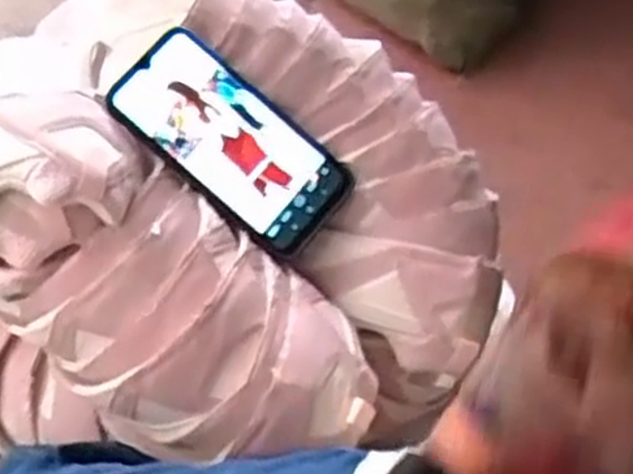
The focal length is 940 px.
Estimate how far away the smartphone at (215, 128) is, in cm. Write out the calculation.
Edges: (136, 62), (322, 225)
Physical size parallel to the image plane ≈ 16.7 cm
Apparent size = √((322 - 136)² + (225 - 62)²) = 247 px
Distance = focal length · physical size / apparent size = 940 · 16.7 / 247 = 63.6 cm
